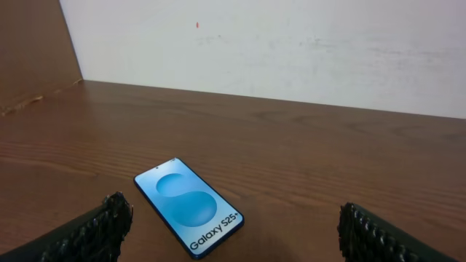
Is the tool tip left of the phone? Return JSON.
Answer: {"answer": false}
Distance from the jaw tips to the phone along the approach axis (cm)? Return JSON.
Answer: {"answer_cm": 13.4}
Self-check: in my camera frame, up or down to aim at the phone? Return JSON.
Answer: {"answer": "down"}
